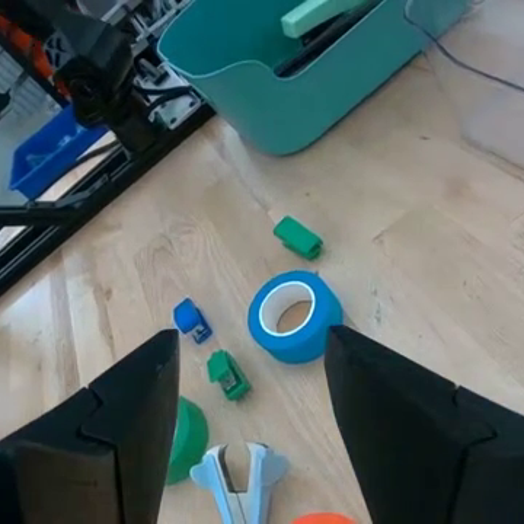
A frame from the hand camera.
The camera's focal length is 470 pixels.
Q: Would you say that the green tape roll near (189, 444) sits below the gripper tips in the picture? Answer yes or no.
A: yes
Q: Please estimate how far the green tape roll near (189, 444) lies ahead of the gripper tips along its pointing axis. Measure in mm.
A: 160 millimetres
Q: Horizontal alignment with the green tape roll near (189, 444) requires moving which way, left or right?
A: left
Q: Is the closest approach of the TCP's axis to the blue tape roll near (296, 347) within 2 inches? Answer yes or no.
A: no
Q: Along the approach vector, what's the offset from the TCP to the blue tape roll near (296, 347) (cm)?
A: 17.5 centimetres
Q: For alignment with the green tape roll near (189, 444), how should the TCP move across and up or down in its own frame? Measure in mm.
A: left 22 millimetres, down 169 millimetres
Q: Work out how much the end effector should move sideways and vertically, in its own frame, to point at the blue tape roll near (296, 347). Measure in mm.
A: right 48 millimetres, down 103 millimetres
